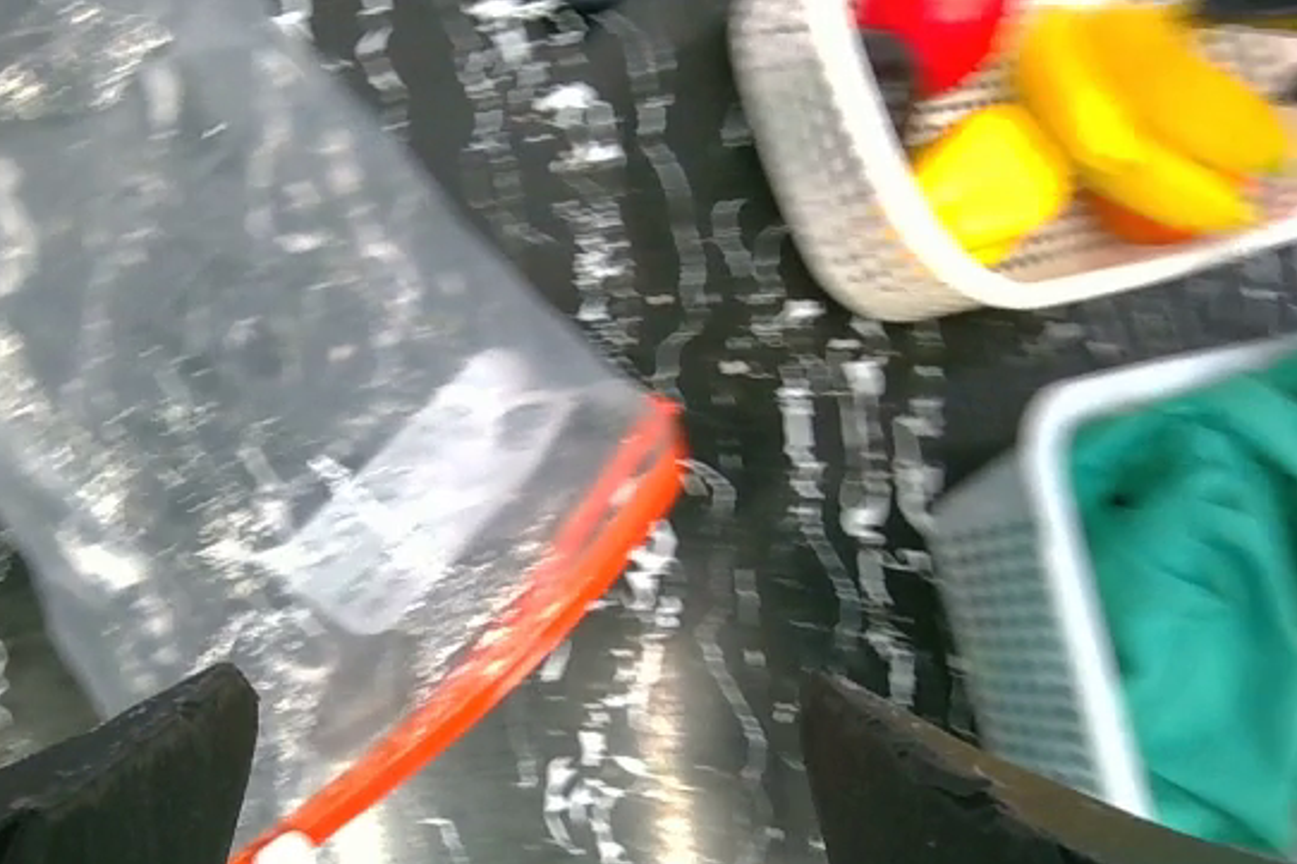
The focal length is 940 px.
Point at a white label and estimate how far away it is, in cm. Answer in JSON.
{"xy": [400, 518], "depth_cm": 37.6}
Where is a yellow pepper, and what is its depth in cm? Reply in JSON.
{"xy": [996, 178], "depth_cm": 43.4}
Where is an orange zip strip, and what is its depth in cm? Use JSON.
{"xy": [518, 654], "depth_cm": 28.0}
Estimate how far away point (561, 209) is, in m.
0.42
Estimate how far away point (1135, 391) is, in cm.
39.7
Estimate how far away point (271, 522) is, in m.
0.36
